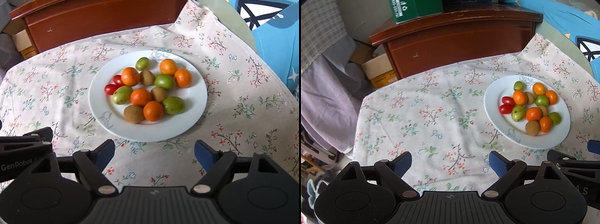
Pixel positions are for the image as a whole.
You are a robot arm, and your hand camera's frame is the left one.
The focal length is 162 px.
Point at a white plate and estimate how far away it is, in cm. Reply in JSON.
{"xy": [186, 119], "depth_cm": 24.1}
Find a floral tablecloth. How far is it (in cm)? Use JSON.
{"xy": [243, 93], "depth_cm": 26.0}
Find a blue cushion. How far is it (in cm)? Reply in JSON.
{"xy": [275, 12], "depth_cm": 15.6}
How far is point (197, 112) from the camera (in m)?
0.25
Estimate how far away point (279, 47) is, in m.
0.17
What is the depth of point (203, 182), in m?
0.06
